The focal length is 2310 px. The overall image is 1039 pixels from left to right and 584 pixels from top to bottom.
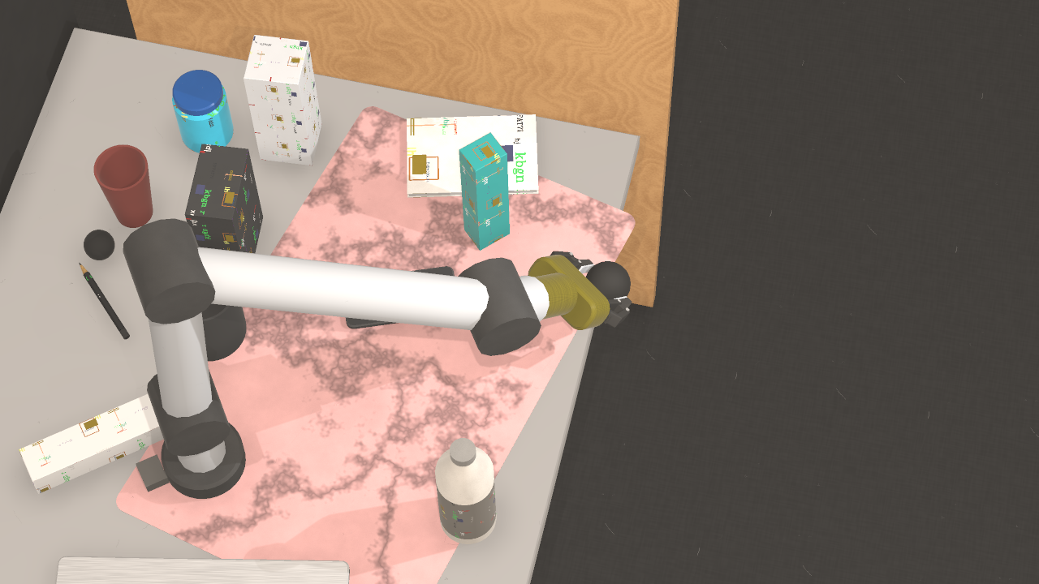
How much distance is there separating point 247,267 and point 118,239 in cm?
59.8

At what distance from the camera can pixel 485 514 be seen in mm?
2740

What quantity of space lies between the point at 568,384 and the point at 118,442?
55.9 centimetres

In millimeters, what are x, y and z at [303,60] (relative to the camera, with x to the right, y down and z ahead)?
(-271, -291, 2904)

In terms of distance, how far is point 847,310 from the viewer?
152.43 inches

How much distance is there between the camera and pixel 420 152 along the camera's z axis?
3.05 metres

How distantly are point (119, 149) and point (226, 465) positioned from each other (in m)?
0.44

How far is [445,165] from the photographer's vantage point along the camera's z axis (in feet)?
9.98

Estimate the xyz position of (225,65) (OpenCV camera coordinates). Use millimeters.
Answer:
(-399, -307, 3136)

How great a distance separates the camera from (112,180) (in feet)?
9.79

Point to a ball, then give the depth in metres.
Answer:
(610,279), 2.826 metres

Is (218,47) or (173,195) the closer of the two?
(173,195)

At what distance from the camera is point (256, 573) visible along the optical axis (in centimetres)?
276.8

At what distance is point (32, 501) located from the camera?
2.83m

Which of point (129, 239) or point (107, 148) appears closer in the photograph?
point (129, 239)

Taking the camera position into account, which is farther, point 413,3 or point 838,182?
point 838,182

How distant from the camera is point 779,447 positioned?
375.3 cm

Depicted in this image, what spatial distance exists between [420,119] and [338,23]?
0.35m

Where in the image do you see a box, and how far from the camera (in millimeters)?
(225, 200), 2836 millimeters
